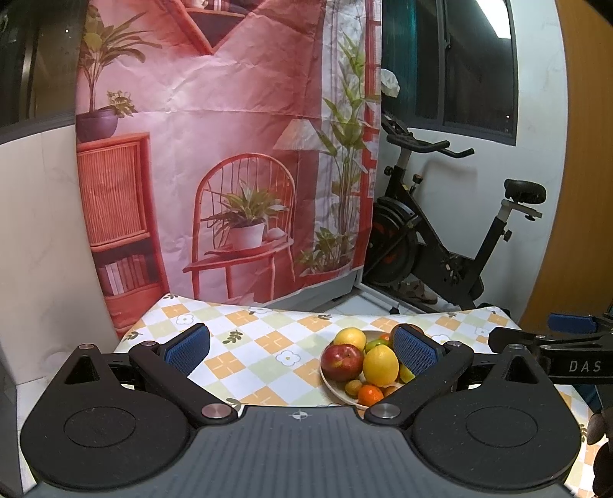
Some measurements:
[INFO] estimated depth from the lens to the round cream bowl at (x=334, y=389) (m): 0.412
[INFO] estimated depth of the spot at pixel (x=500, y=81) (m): 1.025
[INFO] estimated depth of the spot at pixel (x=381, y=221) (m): 1.471
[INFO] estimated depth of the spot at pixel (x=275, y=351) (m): 0.504
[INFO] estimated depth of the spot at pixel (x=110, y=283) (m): 0.700
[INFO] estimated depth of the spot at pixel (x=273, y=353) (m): 0.501
